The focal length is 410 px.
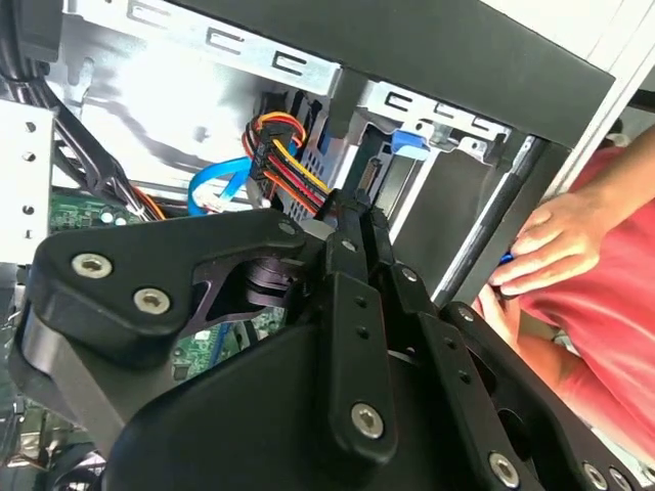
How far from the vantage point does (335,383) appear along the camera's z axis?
2.62 inches

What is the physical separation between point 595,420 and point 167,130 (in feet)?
2.460

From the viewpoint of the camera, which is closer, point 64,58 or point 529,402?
point 529,402

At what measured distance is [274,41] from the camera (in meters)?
0.131

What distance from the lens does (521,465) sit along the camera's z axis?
67mm

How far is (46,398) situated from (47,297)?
2.4 centimetres

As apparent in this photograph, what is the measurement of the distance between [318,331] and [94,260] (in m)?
0.044

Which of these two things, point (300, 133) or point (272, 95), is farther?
point (272, 95)

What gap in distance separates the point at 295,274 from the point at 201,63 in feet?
0.745

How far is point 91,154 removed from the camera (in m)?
0.174

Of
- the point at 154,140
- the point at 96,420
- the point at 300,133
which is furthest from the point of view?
the point at 154,140

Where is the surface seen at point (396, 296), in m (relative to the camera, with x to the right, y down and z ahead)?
(0.020, 0.015, 0.115)

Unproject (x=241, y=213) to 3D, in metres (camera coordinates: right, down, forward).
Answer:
(-0.022, -0.008, 0.107)

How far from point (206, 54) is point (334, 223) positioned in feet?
0.222

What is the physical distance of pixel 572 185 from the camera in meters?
0.535

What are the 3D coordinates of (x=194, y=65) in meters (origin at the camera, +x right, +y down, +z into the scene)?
(-0.091, -0.123, 0.280)

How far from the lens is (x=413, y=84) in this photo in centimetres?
15.4

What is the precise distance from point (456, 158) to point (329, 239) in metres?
0.163

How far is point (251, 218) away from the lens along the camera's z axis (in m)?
0.107

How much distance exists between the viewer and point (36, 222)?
144 mm

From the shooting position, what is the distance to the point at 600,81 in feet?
0.600

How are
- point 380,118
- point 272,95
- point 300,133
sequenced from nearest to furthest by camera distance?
point 380,118 → point 300,133 → point 272,95

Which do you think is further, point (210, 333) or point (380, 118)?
point (210, 333)
